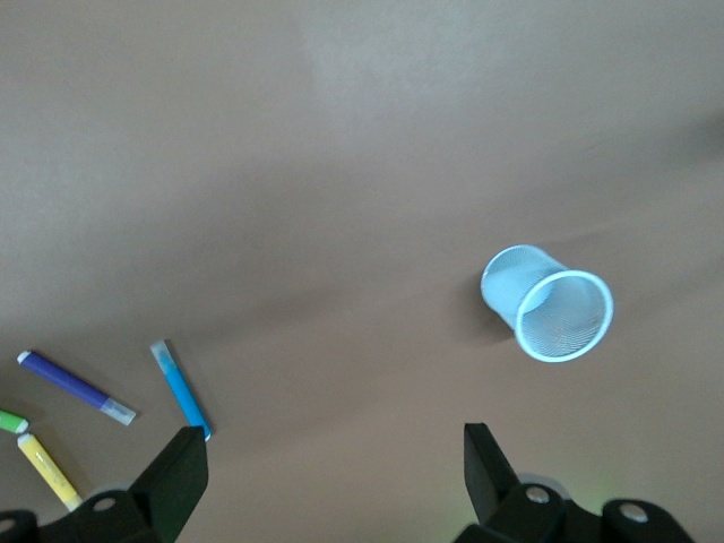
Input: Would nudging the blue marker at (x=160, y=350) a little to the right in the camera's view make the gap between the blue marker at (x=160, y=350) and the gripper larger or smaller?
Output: smaller
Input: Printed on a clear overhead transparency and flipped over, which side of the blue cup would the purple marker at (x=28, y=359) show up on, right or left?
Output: right
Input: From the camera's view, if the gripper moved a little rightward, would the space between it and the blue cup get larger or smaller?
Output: smaller
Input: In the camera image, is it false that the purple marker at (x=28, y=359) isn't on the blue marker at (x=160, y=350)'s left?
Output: yes
